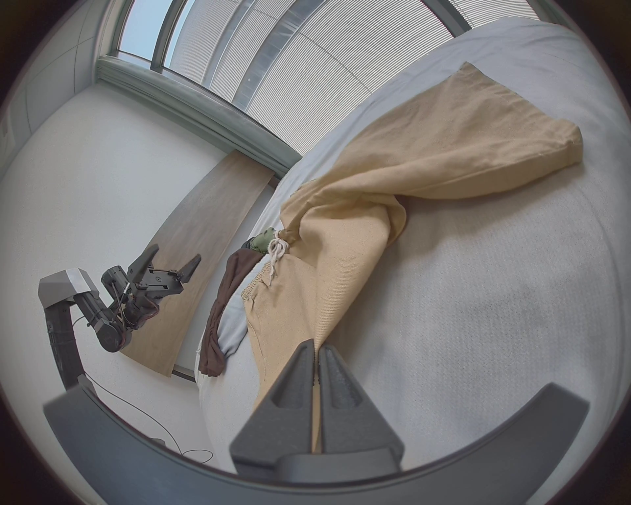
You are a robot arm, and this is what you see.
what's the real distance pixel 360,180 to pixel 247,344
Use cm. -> 34.0 cm
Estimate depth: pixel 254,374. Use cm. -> 22.0 cm
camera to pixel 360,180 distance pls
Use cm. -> 13.9 cm
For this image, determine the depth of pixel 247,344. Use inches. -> 11.7 in
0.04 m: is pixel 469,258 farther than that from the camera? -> yes
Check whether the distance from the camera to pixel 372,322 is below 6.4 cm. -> no
